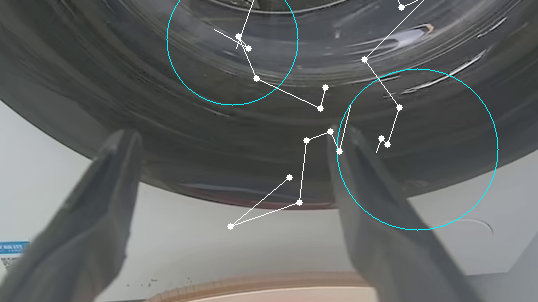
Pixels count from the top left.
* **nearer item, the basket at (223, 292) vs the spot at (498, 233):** The basket at (223, 292)
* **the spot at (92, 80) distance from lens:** 0.288 m
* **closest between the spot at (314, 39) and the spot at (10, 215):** The spot at (314, 39)
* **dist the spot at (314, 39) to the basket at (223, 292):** 0.224 m
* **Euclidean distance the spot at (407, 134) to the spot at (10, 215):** 0.334 m
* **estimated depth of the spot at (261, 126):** 0.327 m
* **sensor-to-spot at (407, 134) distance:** 0.334 m
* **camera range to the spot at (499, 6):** 0.311 m
